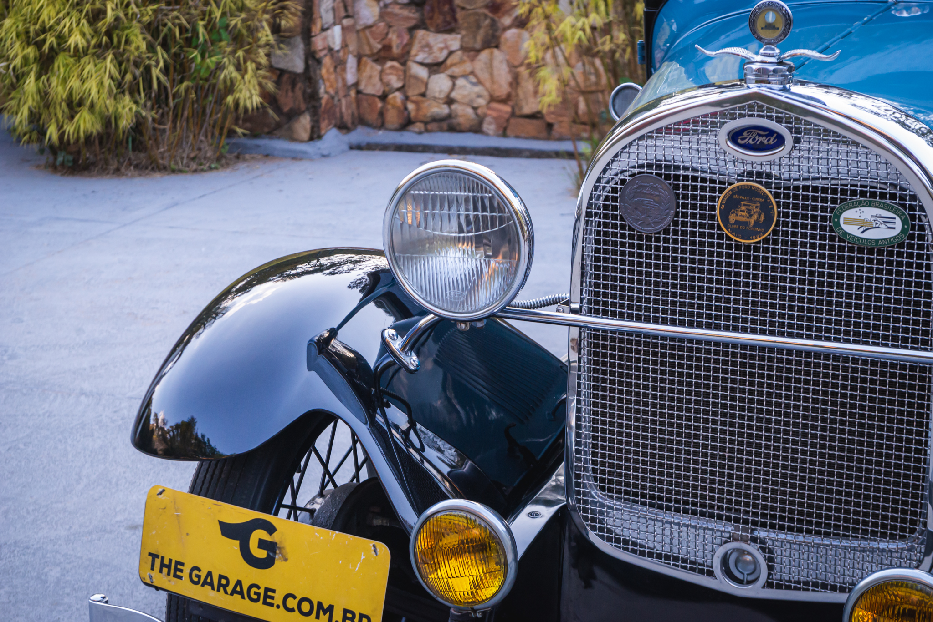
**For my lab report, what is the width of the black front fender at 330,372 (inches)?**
16.7 in

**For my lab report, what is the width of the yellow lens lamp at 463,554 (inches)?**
6.4 in

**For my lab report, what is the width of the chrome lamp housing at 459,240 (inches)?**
9.0 in

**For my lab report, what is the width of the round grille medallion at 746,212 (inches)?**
3.2 in

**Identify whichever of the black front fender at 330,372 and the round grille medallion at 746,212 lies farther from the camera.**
the black front fender

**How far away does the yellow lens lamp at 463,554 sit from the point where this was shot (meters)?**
1.757 m

